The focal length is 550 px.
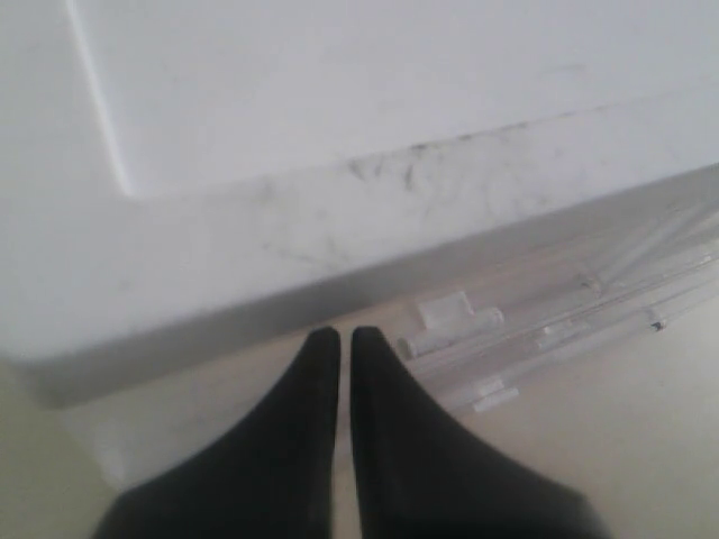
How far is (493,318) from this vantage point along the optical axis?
0.398ft

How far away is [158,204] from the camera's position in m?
0.064

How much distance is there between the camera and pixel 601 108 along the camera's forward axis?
0.094m

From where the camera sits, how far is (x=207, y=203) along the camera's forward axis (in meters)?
0.066

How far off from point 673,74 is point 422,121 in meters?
0.056

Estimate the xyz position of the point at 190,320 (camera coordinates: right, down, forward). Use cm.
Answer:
(-1.8, 0.8, 5.9)

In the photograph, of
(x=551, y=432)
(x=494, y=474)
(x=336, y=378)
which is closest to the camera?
(x=494, y=474)

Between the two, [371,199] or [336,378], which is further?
[336,378]

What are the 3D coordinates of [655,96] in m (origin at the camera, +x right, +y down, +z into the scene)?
(0.053, -0.026, 0.099)

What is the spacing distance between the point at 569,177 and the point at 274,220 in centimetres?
4.5

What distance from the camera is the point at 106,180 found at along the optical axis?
0.065m

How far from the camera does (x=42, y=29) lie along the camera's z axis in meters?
0.077

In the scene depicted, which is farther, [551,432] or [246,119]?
[551,432]

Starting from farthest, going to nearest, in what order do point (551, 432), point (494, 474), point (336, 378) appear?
point (551, 432) → point (336, 378) → point (494, 474)

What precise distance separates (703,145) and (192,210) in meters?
0.085

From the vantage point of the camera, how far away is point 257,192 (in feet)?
0.223

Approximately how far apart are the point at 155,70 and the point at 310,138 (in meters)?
0.024

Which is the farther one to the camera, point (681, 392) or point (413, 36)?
point (681, 392)

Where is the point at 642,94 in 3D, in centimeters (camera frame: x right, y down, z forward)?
(5.1, -2.7, 10.0)

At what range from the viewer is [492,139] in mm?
83

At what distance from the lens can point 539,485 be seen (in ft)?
0.197

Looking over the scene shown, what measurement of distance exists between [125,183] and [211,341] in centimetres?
2.2

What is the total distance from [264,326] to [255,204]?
15 mm
